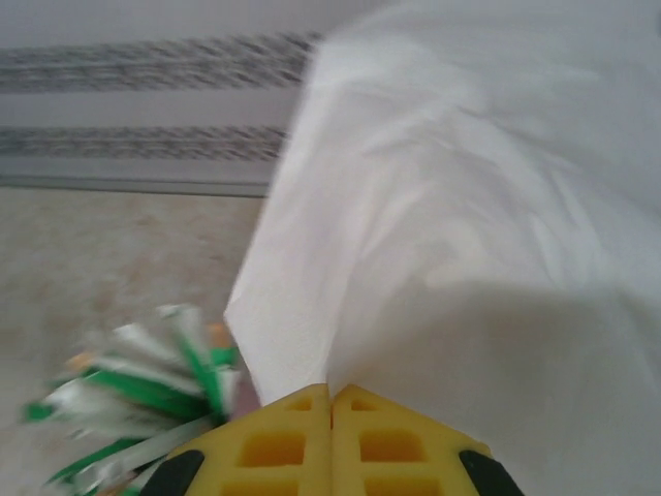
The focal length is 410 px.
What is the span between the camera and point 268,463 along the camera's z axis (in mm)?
72

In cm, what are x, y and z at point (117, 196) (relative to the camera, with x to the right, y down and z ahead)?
(-36.9, -9.6, 69.9)

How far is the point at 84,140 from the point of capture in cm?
65.8

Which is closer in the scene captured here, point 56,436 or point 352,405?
point 352,405

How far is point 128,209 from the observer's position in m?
0.680

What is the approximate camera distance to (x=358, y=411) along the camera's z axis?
0.077 meters

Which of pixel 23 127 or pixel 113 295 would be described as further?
pixel 23 127

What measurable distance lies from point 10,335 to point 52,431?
0.578 feet

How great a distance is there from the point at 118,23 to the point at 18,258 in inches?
16.89

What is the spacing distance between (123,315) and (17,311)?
0.180 meters

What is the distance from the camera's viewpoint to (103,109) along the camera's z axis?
0.592m

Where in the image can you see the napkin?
(465, 208)

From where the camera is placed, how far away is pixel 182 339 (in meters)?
0.305

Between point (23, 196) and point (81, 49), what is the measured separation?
14.58 inches

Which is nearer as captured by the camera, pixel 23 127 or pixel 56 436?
pixel 56 436

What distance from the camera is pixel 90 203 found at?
701 mm

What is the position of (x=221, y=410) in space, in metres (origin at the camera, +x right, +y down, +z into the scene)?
(-0.088, 0.127, 0.325)

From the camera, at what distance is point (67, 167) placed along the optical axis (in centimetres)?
73.2
